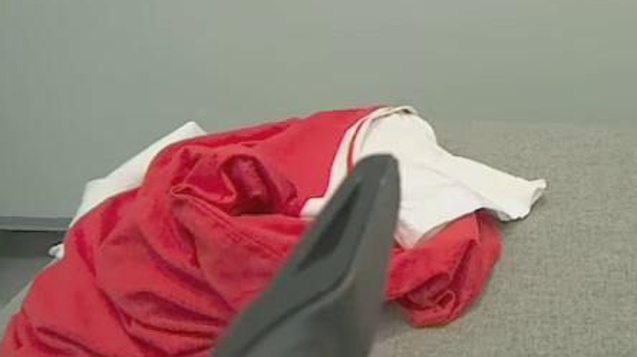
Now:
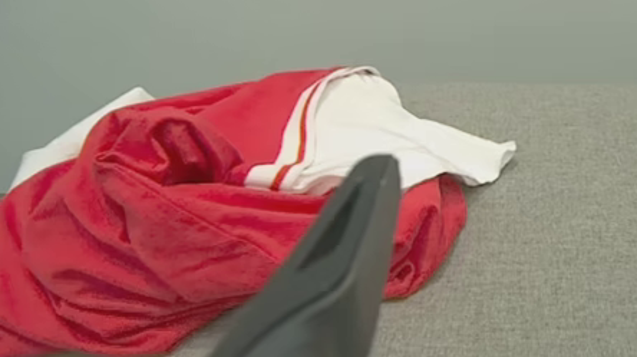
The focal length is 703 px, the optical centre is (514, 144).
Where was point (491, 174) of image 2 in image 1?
[522, 209]
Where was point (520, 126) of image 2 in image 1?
[548, 165]
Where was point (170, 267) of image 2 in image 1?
[235, 291]
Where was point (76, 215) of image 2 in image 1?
[149, 241]
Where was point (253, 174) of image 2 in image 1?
[307, 206]
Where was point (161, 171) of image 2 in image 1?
[229, 202]
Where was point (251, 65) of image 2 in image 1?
[283, 98]
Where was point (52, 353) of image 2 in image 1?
out of view
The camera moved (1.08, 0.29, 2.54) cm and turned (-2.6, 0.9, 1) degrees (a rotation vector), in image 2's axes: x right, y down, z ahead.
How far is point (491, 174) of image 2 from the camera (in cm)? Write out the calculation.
In image 1: (522, 209)
Lens distortion: small
Corrected for the turn = (522, 209) rotated by (2.6, -0.9, -1) degrees = (512, 177)
Shift in x = 512 − 491 = 21 px
Pixels from centre = 512 − 514 = -2 px
Depth = (focal length × move right − pixels from centre × move ahead) ÷ shift = (703 × 1.08 − (-2) × 2.54) ÷ 21 = (759.24 − (-5.08)) ÷ 21 = 764.32 ÷ 21 = 36.4 cm
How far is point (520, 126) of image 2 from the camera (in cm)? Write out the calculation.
In image 1: (548, 165)
Lens distortion: small
Corrected for the turn = (548, 165) rotated by (2.6, -0.9, -1) degrees = (537, 133)
Shift in x = 537 − 520 = 17 px
Pixels from centre = 537 − 514 = 23 px
Depth = (focal length × move right − pixels from centre × move ahead) ÷ shift = (703 × 1.08 − 23 × 2.54) ÷ 17 = (759.24 − 58.42) ÷ 17 = 700.82 ÷ 17 = 41.2 cm
